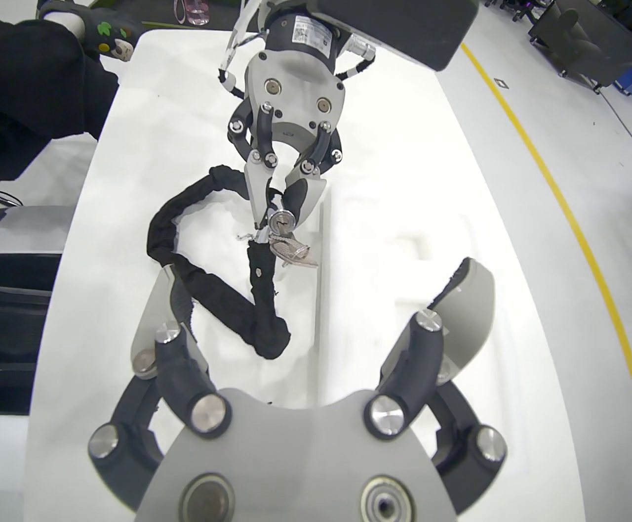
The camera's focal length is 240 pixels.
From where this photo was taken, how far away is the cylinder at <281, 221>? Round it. It's about 16 cm away.
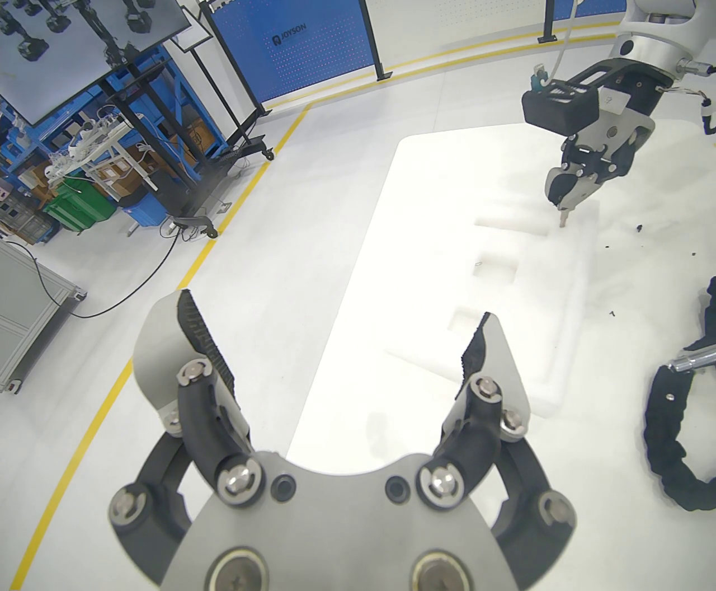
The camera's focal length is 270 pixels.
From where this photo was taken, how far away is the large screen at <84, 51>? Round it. It's about 116 cm away.
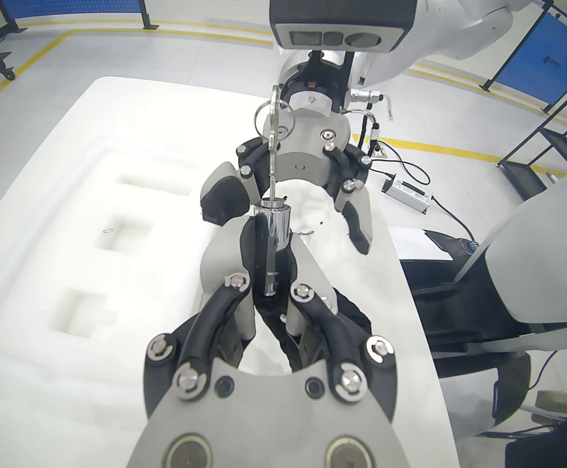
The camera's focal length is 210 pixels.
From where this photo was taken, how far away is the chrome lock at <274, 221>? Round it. It's about 10 cm away.
